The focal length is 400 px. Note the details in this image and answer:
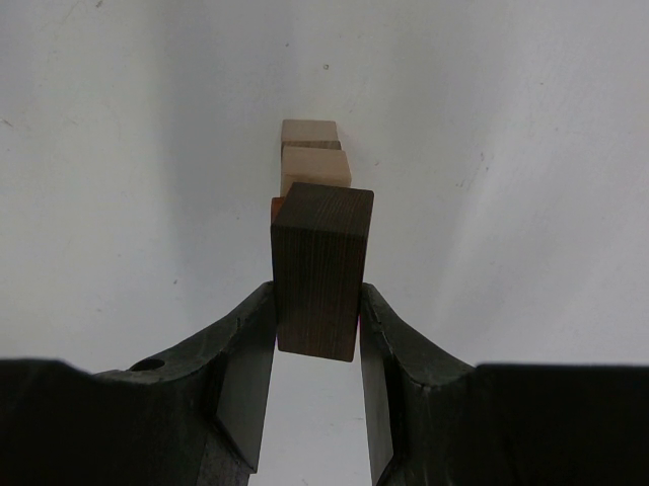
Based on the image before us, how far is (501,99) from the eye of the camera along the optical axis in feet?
0.75

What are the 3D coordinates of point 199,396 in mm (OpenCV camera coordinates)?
(-22, 25, 65)

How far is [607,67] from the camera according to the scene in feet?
0.72

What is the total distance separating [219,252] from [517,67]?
0.714ft

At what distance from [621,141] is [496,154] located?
79 millimetres

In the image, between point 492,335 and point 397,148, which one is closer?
point 397,148

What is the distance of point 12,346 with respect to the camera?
1.059 feet

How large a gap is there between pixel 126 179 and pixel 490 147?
0.23 meters

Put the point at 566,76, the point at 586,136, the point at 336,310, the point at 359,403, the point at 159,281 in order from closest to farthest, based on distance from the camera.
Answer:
1. the point at 336,310
2. the point at 566,76
3. the point at 586,136
4. the point at 159,281
5. the point at 359,403

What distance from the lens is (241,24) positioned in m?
0.20

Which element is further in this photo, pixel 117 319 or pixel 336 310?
pixel 117 319

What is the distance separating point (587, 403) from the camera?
1.24 inches

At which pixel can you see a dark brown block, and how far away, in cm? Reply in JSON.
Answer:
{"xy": [321, 268], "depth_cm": 12.7}

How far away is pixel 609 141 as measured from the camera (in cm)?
24.7

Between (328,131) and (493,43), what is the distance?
9.9 centimetres

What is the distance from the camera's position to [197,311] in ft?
1.02

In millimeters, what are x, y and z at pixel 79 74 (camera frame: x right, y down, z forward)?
(-133, -87, 207)

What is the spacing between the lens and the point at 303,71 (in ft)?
0.70
